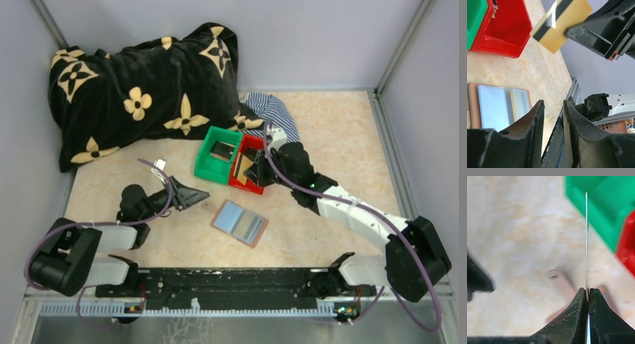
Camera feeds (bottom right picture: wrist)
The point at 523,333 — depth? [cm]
37.1
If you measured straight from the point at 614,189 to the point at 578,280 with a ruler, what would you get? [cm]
13.6
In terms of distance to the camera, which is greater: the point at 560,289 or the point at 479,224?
point at 479,224
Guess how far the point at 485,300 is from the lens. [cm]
43.6
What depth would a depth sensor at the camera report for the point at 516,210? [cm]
43.3
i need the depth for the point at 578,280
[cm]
32.9
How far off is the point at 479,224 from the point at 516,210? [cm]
9.5
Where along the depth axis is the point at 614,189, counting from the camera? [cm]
31.8
